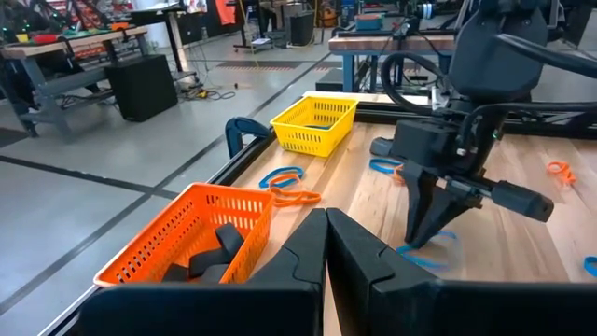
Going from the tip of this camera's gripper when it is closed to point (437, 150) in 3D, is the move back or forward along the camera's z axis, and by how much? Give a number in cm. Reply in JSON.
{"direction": "forward", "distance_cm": 14.8}

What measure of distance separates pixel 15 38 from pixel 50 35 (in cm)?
25.1

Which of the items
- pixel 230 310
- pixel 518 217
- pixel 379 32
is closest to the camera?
pixel 230 310

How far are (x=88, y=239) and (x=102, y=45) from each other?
2744 millimetres

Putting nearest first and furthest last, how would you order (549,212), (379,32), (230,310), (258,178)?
(230,310)
(549,212)
(258,178)
(379,32)

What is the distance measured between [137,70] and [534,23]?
11.379 feet

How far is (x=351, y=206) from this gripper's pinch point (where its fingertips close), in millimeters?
295

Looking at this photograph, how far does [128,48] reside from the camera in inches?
138.19

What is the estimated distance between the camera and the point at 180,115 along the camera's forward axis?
327.4cm

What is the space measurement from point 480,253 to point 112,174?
8.305 ft

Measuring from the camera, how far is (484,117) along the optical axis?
10.77 inches

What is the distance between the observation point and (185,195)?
35.1 centimetres

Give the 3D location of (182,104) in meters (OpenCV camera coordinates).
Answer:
(-1.401, -0.788, 3.576)

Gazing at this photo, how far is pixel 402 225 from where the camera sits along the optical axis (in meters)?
0.36

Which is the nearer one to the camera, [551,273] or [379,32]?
[551,273]

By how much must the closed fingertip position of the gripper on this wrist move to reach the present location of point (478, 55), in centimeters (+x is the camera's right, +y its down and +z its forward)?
(12.5, -10.6, 11.7)

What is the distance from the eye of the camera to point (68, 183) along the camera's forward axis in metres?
2.19

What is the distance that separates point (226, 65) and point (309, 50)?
1.50m

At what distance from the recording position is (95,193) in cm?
205.5

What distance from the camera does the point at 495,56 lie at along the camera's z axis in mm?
221

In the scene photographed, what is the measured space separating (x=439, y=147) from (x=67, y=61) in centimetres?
365.6

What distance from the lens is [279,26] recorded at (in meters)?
5.89

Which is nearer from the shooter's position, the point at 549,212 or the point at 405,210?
the point at 549,212

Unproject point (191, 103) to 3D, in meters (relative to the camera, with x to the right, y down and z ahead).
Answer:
(-1.293, -0.801, 3.586)

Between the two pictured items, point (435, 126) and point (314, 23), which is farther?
point (314, 23)

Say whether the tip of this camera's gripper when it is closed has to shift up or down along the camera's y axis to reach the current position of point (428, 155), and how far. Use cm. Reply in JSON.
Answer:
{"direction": "up", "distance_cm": 3.2}

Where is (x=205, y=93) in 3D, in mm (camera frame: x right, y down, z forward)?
(-1177, -952, 3746)
